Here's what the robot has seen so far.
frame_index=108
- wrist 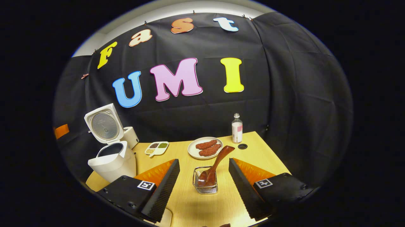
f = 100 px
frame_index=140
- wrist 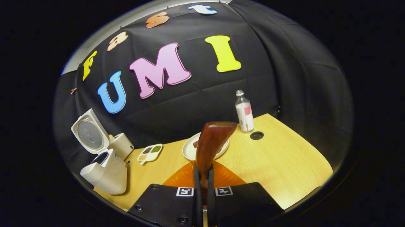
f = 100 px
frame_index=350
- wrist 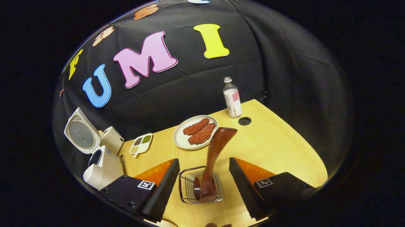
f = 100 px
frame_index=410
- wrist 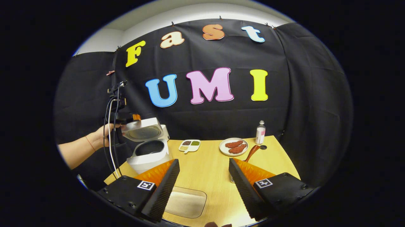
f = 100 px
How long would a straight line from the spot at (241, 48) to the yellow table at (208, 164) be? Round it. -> Measured in 3D, the distance from the spot at (241, 48) to the yellow table at (208, 164) is 105 cm.
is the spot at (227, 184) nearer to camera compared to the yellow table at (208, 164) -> Yes
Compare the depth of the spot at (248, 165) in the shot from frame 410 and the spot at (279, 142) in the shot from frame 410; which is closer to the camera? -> Between the spot at (248, 165) in the shot from frame 410 and the spot at (279, 142) in the shot from frame 410, the one that comes first in depth is the spot at (248, 165) in the shot from frame 410.
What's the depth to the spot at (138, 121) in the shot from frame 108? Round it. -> The camera's distance to the spot at (138, 121) in the shot from frame 108 comes out to 75 cm.
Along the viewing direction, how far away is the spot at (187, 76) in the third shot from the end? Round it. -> Measured from the camera, the spot at (187, 76) in the third shot from the end is 54 cm away.
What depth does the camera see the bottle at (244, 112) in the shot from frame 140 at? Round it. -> In camera coordinates, the bottle at (244, 112) in the shot from frame 140 has a depth of 35 cm.
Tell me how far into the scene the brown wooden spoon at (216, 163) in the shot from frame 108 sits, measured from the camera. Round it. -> The camera sees the brown wooden spoon at (216, 163) in the shot from frame 108 at a depth of 29 cm.
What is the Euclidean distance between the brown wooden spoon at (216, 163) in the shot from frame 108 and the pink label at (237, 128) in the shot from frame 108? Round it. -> Between the brown wooden spoon at (216, 163) in the shot from frame 108 and the pink label at (237, 128) in the shot from frame 108, the distance is 29 cm.
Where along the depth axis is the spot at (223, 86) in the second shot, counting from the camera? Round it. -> From where the picture was taken, the spot at (223, 86) in the second shot is about 57 cm away.
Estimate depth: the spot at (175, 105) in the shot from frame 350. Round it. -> The z-distance from the camera to the spot at (175, 105) in the shot from frame 350 is 61 cm.
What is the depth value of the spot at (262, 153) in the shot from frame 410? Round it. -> The camera's distance to the spot at (262, 153) in the shot from frame 410 comes out to 53 cm.
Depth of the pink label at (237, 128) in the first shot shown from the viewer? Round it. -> Along the camera's viewing axis, the pink label at (237, 128) in the first shot shown is 52 cm out.
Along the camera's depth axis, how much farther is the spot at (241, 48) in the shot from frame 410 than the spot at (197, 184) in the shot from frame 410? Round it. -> The depth of the spot at (241, 48) in the shot from frame 410 minus the depth of the spot at (197, 184) in the shot from frame 410 comes out to 24 cm.
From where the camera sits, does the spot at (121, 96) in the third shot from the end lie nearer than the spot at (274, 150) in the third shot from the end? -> No
